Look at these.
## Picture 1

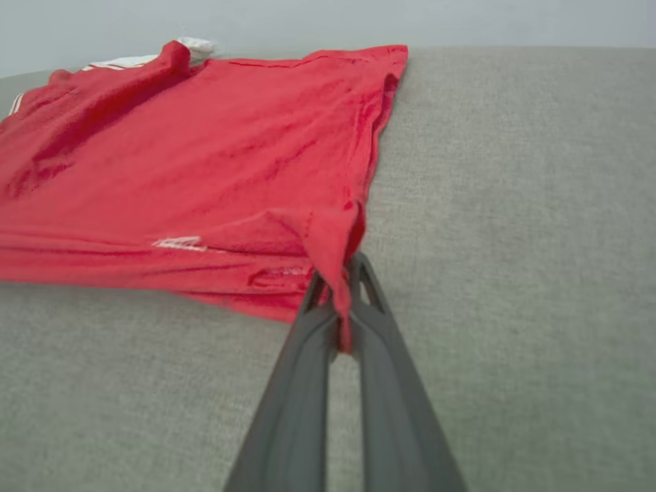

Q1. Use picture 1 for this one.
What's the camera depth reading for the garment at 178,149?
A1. Maybe 242 millimeters.

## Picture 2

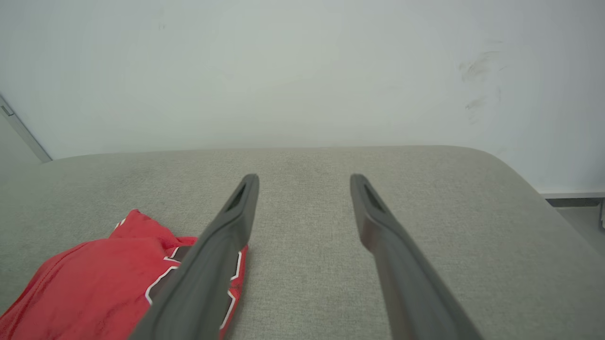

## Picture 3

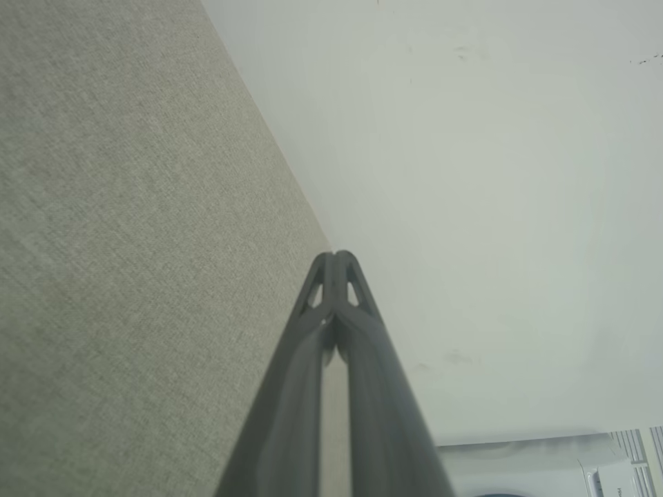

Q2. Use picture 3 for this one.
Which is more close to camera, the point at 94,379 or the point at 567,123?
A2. The point at 94,379.

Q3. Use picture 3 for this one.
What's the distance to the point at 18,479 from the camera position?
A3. I'd say 120 millimeters.

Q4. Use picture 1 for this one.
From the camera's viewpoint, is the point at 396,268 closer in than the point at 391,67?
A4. Yes

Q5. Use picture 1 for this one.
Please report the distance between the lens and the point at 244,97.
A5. Close to 273 millimeters.

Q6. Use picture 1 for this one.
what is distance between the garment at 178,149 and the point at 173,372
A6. 158 millimeters or so.

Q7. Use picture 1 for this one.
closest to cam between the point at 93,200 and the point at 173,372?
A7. The point at 173,372 is closer.

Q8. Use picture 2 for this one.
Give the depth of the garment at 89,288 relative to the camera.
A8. 215 millimeters from the camera.

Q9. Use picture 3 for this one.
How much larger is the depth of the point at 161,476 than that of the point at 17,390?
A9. Roughly 44 millimeters.

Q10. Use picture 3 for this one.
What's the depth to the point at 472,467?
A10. I'd say 1150 millimeters.

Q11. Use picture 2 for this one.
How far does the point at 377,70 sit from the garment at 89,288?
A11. Straight line: 623 millimeters.

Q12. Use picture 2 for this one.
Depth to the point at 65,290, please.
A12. Roughly 214 millimeters from the viewpoint.

